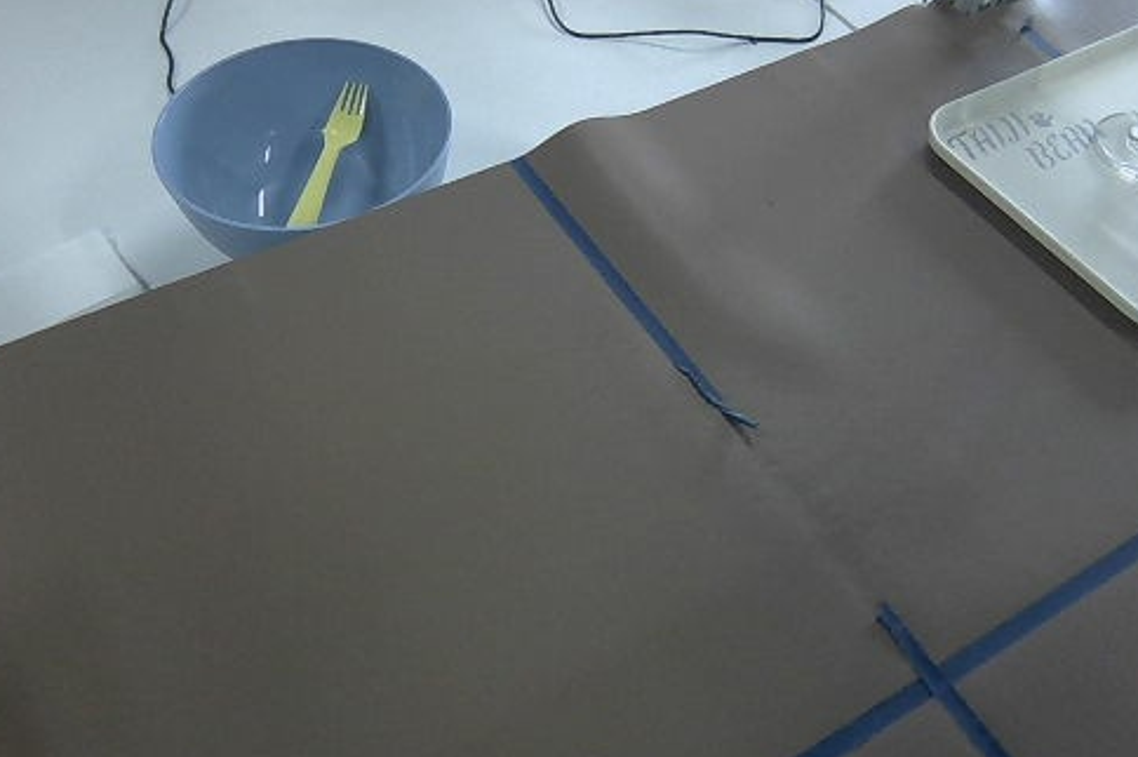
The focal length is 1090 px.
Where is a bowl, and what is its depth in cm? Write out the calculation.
Position in the image: (238, 130)
Endpoints: (163, 183), (435, 84)
Size in pixels = sqrt((435 - 163)^2 + (183 - 84)^2) = 289 px
Actual size ≈ 19.6 cm
Depth = focal length * actual size / size in pixels = 1090 * 19.6 / 289 = 73.9 cm
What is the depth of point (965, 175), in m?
0.695
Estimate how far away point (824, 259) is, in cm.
65.4
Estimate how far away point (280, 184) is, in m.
0.780
